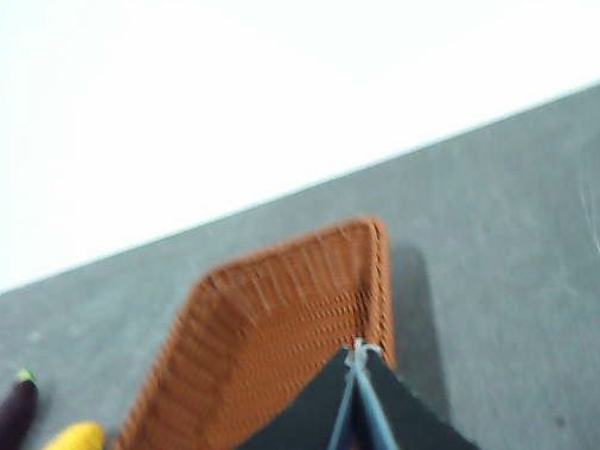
the basket near (270, 346) lateral side relative to the gripper	left
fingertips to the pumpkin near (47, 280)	no pumpkin in this image
